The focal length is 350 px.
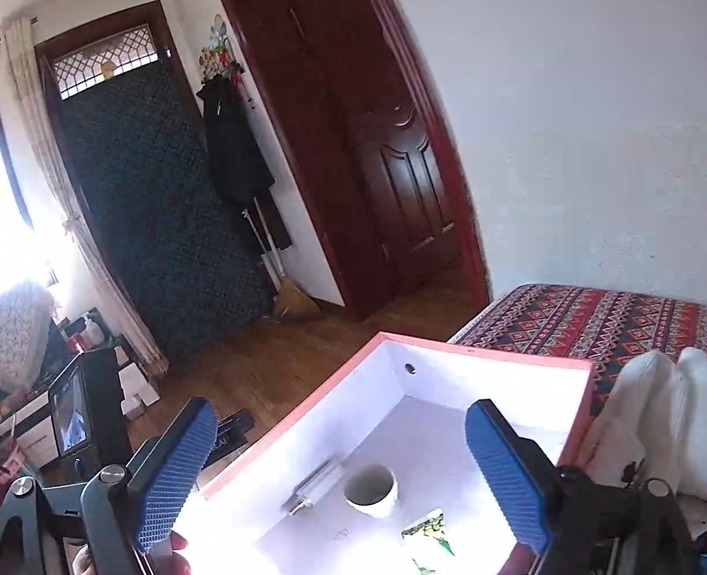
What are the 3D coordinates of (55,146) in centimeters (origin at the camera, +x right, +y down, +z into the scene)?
(-174.5, -86.8, 141.7)

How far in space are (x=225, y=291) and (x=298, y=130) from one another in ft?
3.92

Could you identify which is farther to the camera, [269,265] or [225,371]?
[269,265]

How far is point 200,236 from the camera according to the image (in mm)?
2108

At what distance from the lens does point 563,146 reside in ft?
1.97

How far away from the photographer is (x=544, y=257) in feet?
2.54

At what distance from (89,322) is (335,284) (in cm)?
144.0

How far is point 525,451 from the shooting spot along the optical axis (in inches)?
3.25

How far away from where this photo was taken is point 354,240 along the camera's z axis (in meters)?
1.72

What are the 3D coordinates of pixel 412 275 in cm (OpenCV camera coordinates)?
(32.5, -6.5, 192.2)

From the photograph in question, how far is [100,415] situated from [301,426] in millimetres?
304

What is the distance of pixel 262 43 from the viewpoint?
4.330ft

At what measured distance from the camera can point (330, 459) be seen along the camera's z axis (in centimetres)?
46.3

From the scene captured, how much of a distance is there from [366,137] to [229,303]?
1360 mm

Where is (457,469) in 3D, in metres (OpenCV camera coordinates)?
(0.132, 0.225, 0.388)

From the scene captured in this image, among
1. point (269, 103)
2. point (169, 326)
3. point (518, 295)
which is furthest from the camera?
point (169, 326)

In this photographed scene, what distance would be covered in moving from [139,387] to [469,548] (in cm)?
191.8

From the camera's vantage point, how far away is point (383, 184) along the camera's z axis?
5.722ft

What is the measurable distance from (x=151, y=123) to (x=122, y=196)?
1.722ft

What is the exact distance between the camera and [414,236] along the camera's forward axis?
74.90 inches

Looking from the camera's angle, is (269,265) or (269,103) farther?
(269,265)

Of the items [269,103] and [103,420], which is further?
[269,103]

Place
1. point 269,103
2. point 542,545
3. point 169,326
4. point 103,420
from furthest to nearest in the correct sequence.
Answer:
1. point 169,326
2. point 269,103
3. point 103,420
4. point 542,545
